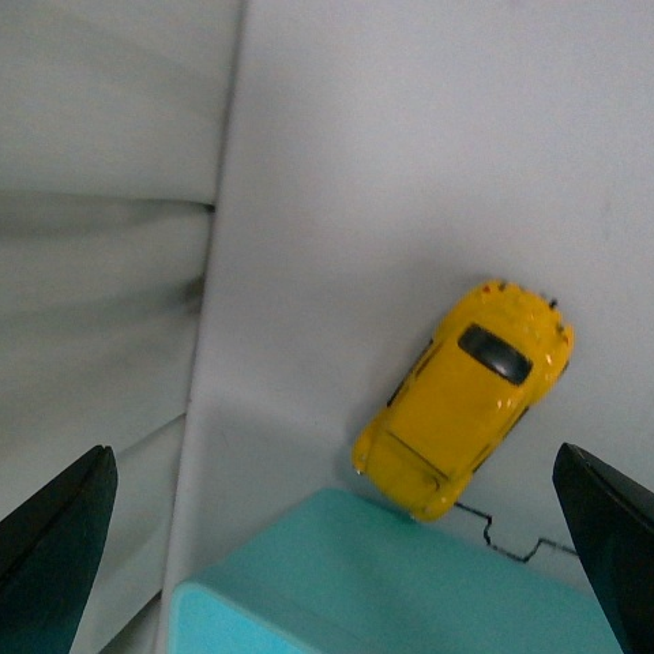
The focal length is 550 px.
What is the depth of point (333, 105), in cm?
24.0
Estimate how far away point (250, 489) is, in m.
0.30
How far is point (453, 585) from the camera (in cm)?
20.2
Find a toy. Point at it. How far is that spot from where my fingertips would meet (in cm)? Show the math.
Where the fingertips would meet: pixel (325, 449), depth ≈ 10.2 cm
Toy: pixel (466, 397), depth ≈ 19.2 cm
Ahead = object depth - fingertip depth = 19.2 - 10.2 = 9.0 cm
Right of the fingertips ≈ 5.8 cm
Down from the fingertips ≈ 0.1 cm
Total distance = √(ahead² + right² + down²) = √(9.0² + 5.8² + 0.1²) = 10.7 cm
